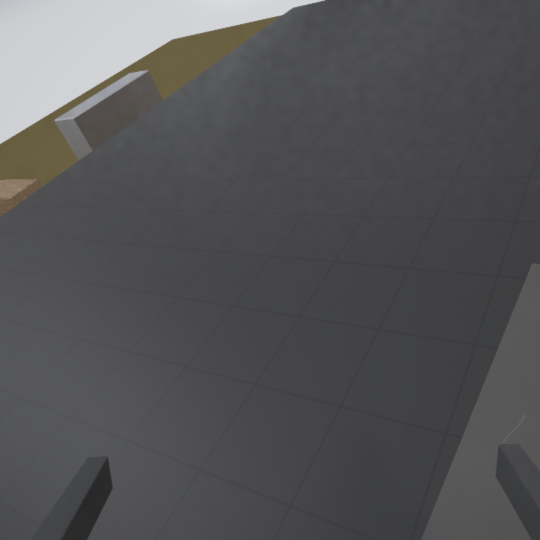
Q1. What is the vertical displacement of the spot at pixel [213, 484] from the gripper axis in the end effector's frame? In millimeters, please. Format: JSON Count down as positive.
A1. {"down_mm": 53}

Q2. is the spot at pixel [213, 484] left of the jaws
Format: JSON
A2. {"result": true}

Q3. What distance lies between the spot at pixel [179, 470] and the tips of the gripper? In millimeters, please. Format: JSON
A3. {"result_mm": 103}

